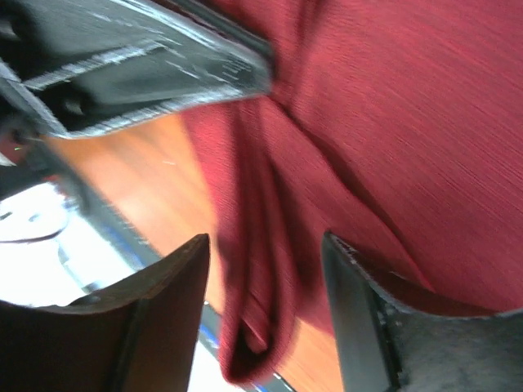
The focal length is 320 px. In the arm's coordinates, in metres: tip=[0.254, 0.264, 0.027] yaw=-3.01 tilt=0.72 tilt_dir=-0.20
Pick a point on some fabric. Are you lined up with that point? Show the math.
Fabric: at (384, 140)
Going straight down, the gripper lands at: (265, 239)
Offset right in the image ≈ 0.038 m
Offset up in the image ≈ 0.056 m
Image right, in the arm's axes = (cos(yaw), sin(yaw)) = (cos(-3.01), sin(-3.01)) = (-0.991, -0.131)
Image up, in the arm's axes = (-sin(yaw), cos(yaw)) = (0.131, -0.991)
Move = offset right × image right + offset up × image up = 0.038 × (-0.991, -0.131) + 0.056 × (0.131, -0.991) = (-0.030, -0.060) m
Target = tip + move = (0.254, 0.264) + (-0.030, -0.060) = (0.224, 0.204) m
Distance to move = √((-0.030)² + (-0.060)²) = 0.067 m
Lined up (within 0.02 m)? 0.067 ≥ 0.02, so no
